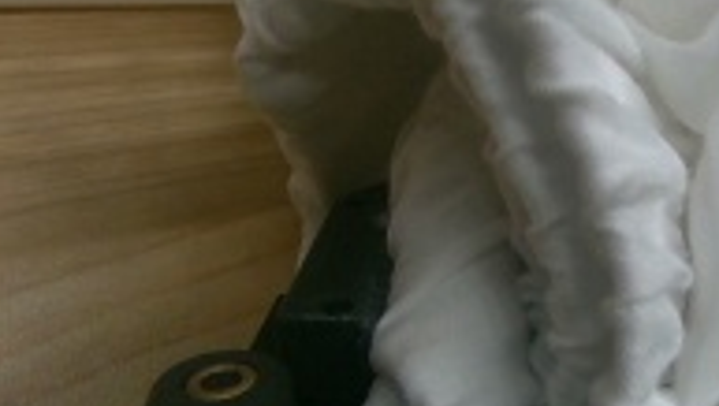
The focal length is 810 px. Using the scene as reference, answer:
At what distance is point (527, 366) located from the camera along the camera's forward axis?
0.074 m

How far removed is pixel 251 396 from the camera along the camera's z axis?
2.79 inches

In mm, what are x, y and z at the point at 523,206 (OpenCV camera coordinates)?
(15, 0, 72)

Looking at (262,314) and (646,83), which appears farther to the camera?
(262,314)

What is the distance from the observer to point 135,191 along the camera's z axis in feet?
0.422

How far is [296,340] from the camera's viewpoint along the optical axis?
0.077m

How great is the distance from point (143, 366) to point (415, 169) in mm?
51

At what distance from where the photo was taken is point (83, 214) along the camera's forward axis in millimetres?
124

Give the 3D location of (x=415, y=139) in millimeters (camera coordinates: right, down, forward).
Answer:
(7, -7, 91)

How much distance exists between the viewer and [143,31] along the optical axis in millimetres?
146

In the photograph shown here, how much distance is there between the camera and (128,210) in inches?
5.00

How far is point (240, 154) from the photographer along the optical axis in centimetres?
13.9

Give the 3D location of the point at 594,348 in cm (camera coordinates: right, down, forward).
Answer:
(2.1, 1.3, 6.9)

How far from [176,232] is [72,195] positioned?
0.015 metres

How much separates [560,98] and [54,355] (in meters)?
0.078

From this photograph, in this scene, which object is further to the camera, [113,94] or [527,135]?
[113,94]

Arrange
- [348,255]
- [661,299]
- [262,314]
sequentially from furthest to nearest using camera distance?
1. [262,314]
2. [348,255]
3. [661,299]

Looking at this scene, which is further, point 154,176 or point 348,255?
point 154,176

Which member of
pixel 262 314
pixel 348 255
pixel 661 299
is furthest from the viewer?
pixel 262 314

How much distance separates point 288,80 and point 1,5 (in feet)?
0.212

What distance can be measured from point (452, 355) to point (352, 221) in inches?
1.01

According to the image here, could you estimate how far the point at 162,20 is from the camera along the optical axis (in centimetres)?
14.8
